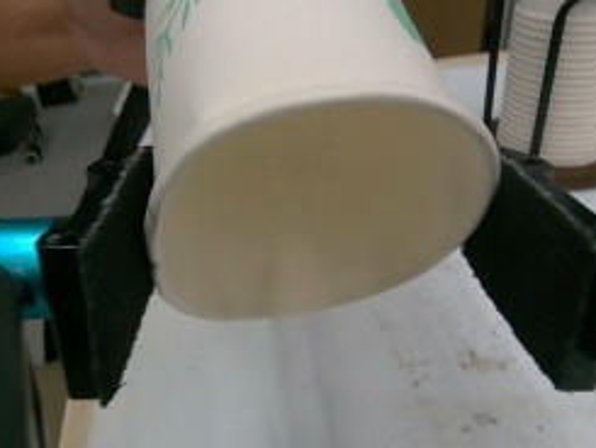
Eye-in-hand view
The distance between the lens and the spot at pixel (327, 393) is 23.5 cm.
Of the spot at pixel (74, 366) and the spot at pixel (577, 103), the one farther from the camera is the spot at pixel (577, 103).
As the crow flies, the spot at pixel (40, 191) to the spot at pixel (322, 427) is 187.6 cm.
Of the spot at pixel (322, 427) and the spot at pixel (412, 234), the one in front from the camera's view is the spot at pixel (412, 234).
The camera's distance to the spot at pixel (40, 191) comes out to 183.8 cm.
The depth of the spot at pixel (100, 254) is 7.6 cm.
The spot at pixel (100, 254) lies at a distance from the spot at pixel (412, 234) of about 5.4 cm.
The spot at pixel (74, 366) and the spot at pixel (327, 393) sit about 17.5 cm from each other.
